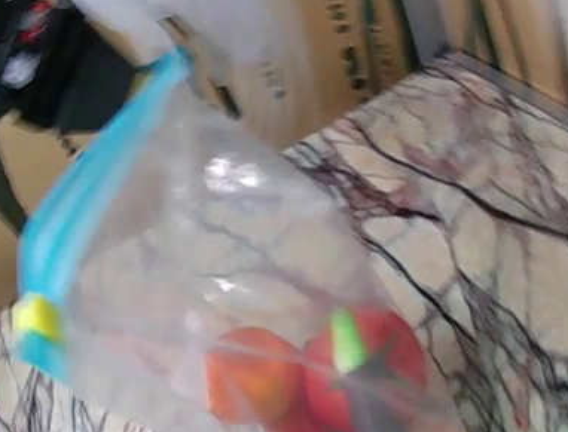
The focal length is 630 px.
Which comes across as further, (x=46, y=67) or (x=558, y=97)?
(x=558, y=97)

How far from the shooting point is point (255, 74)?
712 mm

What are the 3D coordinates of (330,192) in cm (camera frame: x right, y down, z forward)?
(4.2, -2.2, 57.6)

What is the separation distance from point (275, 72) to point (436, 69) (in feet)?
0.62

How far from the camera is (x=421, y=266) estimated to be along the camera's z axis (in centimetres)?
48.0

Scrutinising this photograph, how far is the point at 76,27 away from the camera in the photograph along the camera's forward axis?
295 mm

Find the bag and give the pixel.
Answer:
[225, 281]

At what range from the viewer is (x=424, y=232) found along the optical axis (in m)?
0.50

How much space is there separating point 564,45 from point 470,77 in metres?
0.10

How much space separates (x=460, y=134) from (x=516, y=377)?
0.25m

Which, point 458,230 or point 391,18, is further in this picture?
point 391,18

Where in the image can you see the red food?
(368, 360)

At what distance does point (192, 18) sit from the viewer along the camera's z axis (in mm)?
653

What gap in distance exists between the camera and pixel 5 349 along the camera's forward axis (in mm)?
585

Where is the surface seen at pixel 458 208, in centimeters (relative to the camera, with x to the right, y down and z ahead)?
(14.3, -0.5, 50.2)

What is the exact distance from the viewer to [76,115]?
30.7 centimetres

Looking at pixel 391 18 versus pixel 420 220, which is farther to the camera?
pixel 391 18

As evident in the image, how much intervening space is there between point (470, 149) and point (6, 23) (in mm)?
402

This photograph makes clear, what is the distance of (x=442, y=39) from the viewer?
74.9 centimetres
